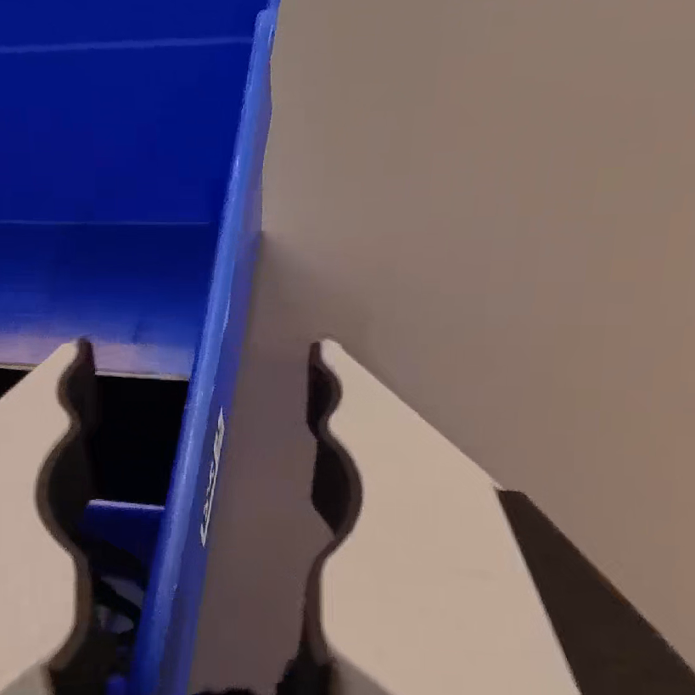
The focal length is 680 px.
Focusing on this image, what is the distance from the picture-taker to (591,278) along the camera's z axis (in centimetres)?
28.4

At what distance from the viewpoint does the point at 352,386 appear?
4.64 inches

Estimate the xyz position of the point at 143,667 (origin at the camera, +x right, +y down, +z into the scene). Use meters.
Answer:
(-0.032, 0.050, 0.097)

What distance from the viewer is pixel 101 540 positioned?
0.176 metres

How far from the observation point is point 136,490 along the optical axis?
0.184m

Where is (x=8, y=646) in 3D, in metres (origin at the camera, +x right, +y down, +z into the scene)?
(-0.035, 0.031, 0.062)

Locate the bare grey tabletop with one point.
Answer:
(624, 214)

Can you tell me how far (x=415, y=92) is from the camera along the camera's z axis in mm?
352

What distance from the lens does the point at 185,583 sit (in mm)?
123

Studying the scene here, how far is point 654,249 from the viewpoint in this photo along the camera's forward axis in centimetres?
29.4

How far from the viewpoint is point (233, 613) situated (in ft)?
0.644

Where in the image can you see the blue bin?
(236, 143)
